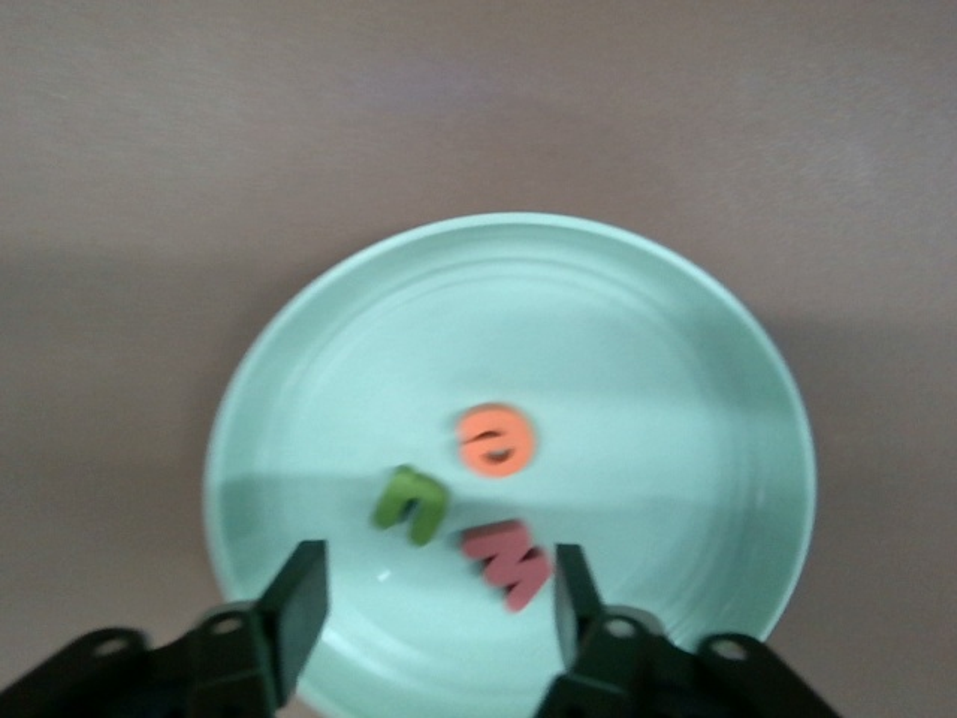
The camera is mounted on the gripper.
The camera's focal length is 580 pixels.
- Own-frame vertical gripper shift toward the green plate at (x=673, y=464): up
- estimated depth of the green plate (metres): 0.205
- left or right from the fingertips to the green plate: right
